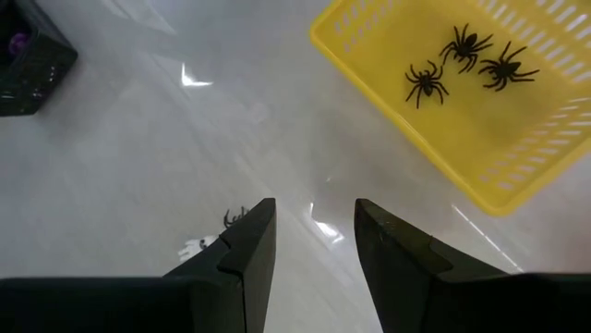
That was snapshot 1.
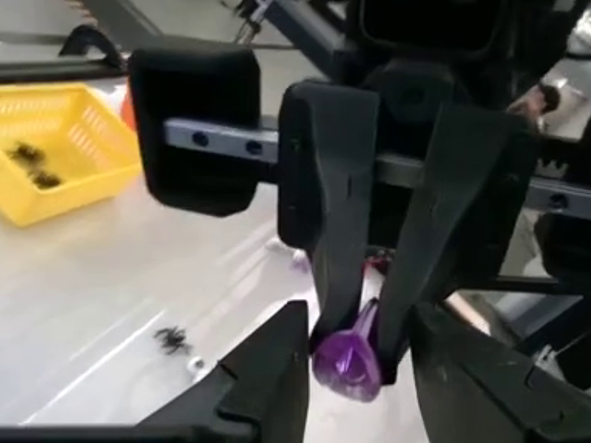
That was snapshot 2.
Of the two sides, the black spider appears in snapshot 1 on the right.
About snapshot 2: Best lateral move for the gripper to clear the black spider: right.
